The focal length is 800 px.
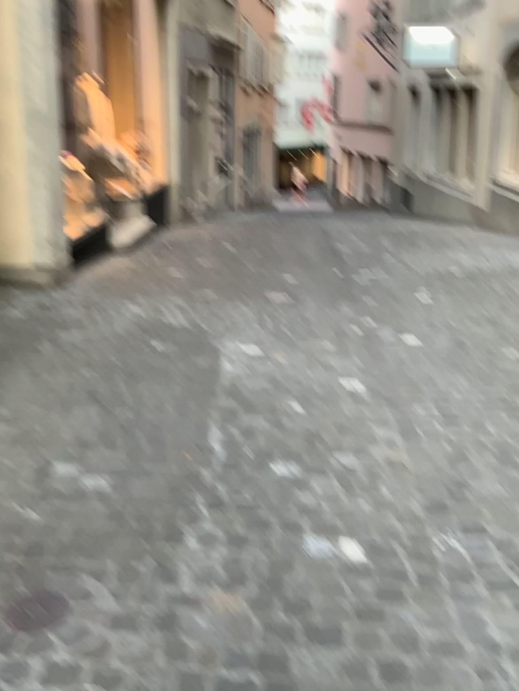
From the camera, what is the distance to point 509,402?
3907 mm

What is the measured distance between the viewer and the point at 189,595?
7.60 feet

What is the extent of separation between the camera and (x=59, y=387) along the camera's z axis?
12.7 ft

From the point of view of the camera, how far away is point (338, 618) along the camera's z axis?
2.26 metres

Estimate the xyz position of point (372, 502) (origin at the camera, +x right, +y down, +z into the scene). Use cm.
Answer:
(40, 56, 290)

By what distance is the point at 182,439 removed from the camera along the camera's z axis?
335 centimetres

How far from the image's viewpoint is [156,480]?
298 centimetres

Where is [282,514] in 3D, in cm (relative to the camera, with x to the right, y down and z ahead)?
(8, 58, 279)

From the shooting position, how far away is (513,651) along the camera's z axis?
216 centimetres

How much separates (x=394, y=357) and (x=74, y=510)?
238cm

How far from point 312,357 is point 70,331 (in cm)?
147

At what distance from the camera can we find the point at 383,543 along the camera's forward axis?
2.64 meters

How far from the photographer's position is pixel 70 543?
2.55m

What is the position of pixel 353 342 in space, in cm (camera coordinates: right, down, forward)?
(58, -2, 489)
